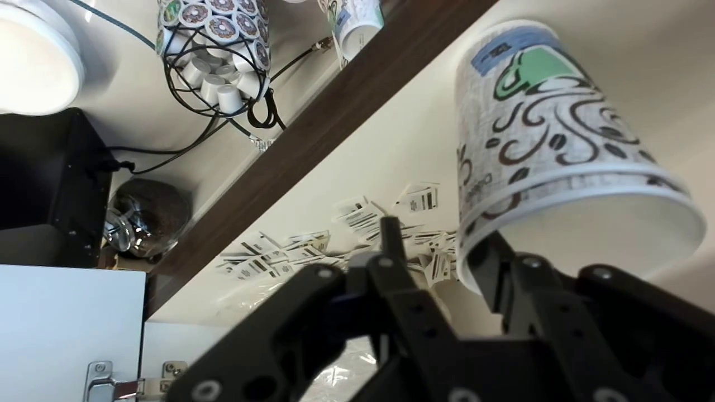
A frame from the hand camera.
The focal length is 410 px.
Which of the spot at pixel <83, 102> or the spot at pixel <490, 329> is the shorter distance from the camera?
Answer:
the spot at pixel <490, 329>
What is the distance between the camera and the spot at pixel <229, 288>?
Answer:
~41.4 cm
Is the separation between the spot at pixel <267, 106> and the camera under 200 cm? Yes or no?
Answer:
yes
